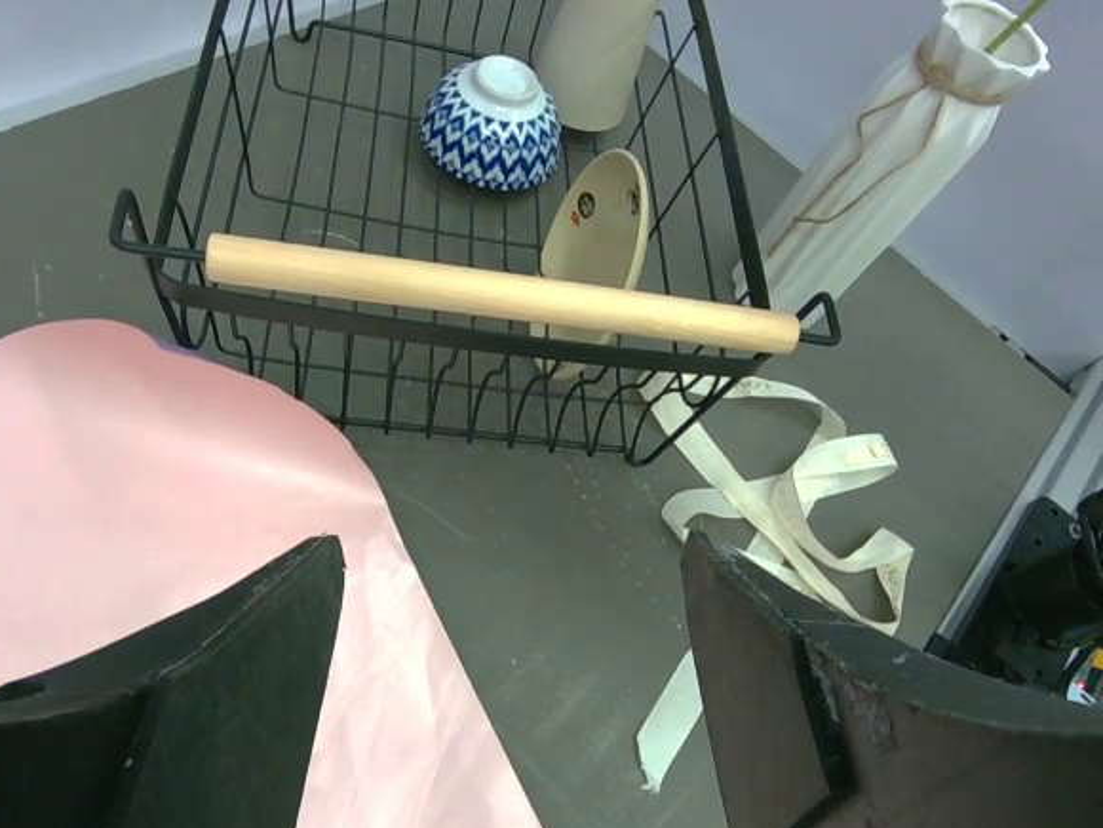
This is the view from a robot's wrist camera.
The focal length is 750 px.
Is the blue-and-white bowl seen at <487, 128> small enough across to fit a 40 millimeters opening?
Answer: No
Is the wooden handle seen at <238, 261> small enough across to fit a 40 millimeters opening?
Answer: Yes
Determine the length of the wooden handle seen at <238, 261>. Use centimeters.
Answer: 24.5 centimeters
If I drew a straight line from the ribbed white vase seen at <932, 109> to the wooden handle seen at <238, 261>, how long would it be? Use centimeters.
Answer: 41.6 centimeters
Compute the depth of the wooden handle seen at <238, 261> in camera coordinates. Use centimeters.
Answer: 27.8 centimeters
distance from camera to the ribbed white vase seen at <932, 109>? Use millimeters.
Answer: 441 millimeters
